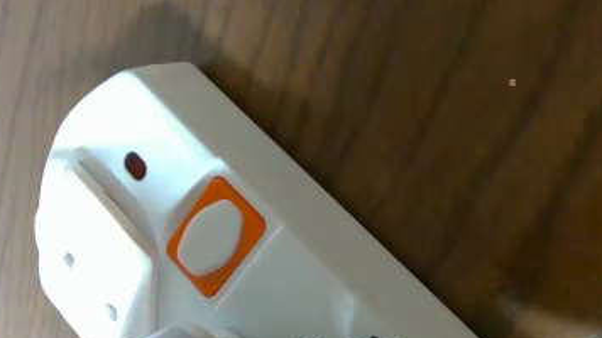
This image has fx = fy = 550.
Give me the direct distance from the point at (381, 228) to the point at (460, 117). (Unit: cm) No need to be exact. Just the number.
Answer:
3
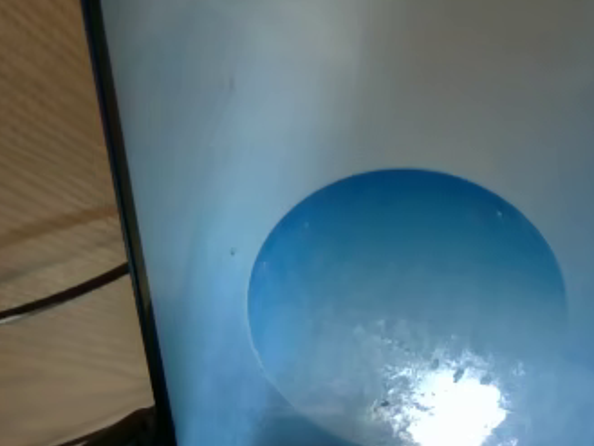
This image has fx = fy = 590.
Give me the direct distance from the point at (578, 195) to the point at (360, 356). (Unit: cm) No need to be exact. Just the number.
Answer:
4
